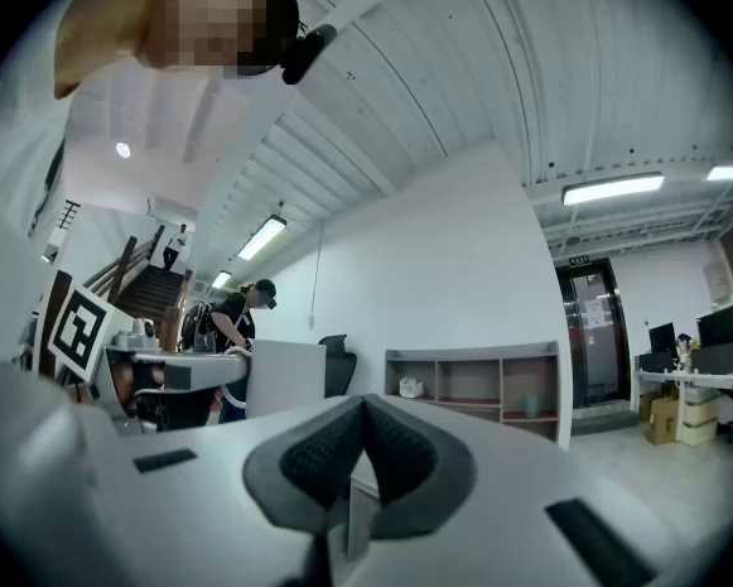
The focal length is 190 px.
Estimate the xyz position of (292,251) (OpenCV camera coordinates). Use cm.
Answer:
(-110.3, -62.7, 269.1)

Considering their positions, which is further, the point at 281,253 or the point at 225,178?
the point at 281,253

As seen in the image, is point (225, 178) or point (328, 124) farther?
point (225, 178)

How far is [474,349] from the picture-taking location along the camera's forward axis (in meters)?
0.908

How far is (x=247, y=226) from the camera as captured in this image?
240.0 centimetres

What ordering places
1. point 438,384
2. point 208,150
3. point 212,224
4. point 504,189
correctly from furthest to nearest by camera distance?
point 212,224 → point 208,150 → point 504,189 → point 438,384

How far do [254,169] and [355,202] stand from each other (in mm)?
1132

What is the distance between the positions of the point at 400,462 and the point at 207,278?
18.802ft

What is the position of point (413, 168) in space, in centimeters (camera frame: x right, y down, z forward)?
(44.4, -118.0, 160.6)

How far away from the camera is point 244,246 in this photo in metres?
2.239

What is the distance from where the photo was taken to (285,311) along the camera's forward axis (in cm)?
231.6

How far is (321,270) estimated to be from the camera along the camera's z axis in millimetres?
2035

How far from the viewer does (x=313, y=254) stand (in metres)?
2.246

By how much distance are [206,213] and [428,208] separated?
2.516 meters

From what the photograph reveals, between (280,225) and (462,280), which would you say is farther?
(280,225)

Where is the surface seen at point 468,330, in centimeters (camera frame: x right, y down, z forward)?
(56.3, 19.8, 97.0)

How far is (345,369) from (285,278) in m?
1.828

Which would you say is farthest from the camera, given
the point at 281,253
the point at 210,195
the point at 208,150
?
the point at 281,253

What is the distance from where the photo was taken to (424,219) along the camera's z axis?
4.491ft

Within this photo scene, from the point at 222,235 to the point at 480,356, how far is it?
3.555 meters

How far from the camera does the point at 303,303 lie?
2.082 meters

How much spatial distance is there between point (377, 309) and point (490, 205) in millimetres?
1061

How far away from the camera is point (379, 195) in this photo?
1800mm
